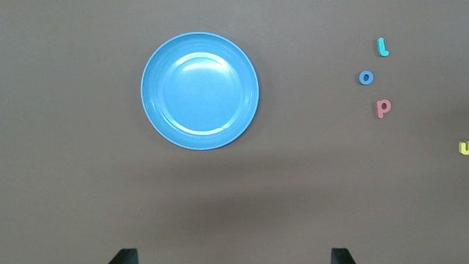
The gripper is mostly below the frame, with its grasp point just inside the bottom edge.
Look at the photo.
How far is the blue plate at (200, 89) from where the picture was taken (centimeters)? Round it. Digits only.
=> 56
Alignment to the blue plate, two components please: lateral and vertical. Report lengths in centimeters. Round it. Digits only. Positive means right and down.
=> [-9, -10]
